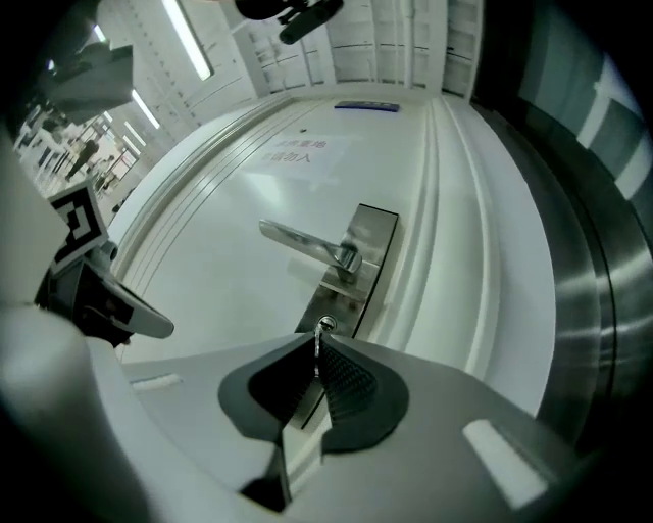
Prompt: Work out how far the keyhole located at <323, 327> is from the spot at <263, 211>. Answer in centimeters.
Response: 24.5

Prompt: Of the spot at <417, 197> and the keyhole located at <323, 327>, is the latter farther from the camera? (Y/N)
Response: N

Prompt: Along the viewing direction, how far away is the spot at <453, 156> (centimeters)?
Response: 22.1

